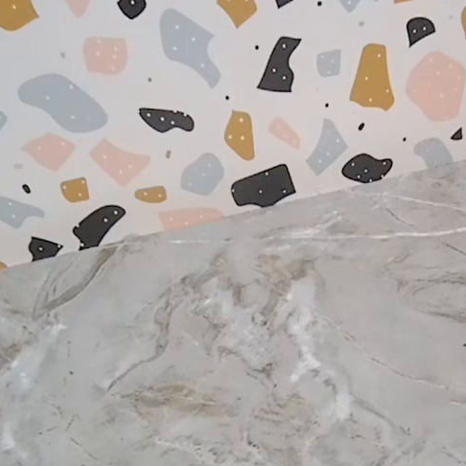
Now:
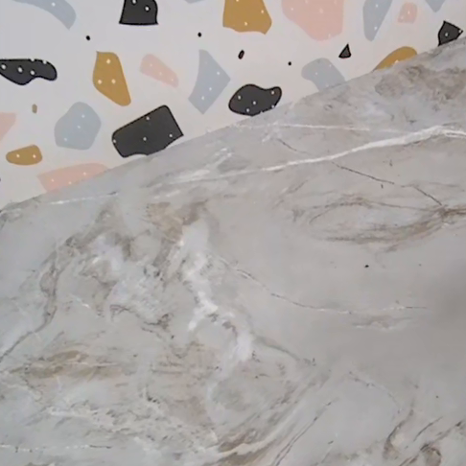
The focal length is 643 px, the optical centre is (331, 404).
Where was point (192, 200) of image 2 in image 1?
[301, 257]
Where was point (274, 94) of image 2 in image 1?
[385, 165]
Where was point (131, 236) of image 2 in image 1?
[242, 283]
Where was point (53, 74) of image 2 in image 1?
[190, 125]
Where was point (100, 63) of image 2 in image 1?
[233, 121]
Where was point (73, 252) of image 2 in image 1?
[187, 291]
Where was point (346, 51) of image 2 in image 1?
[458, 134]
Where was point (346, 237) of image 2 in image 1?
[446, 313]
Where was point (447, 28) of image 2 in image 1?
out of view
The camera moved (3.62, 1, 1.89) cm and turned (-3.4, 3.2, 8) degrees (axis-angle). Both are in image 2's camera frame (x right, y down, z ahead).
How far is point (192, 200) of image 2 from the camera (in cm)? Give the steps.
Match in image 1: (301, 257)
Lens distortion: small, but non-square pixels can throw off triangulation
Depth ≈ 49.3 cm
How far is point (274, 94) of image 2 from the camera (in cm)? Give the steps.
Match in image 1: (385, 165)
Lens distortion: small, but non-square pixels can throw off triangulation
Depth ≈ 58.1 cm
